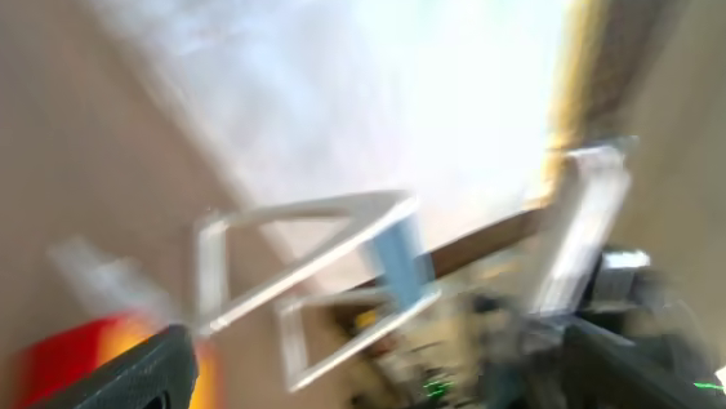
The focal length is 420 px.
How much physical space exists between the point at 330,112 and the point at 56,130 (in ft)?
1.44

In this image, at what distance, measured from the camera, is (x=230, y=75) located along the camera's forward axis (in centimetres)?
62.3

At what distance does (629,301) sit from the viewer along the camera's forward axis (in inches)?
9.68

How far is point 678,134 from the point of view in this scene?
5.948 ft

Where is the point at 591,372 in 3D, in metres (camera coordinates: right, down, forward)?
(0.043, 0.031, 0.078)

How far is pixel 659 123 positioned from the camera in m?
1.82

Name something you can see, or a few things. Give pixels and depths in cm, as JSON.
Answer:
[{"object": "stand", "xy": [303, 267], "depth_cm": 49.4}, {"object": "red box", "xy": [79, 349], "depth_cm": 26.8}]

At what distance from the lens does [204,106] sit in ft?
2.12

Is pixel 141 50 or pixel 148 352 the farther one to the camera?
pixel 141 50

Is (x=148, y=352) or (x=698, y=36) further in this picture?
(x=698, y=36)

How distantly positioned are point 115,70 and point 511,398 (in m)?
0.53

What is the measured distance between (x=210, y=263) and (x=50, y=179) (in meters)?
0.23

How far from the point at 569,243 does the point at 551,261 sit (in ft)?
0.04

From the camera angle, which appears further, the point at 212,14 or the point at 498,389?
the point at 212,14

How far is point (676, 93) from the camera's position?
1.70m

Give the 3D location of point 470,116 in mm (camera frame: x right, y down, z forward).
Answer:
(221, -181, 855)

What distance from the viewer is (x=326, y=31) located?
0.62 meters

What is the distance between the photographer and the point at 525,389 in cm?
19.8
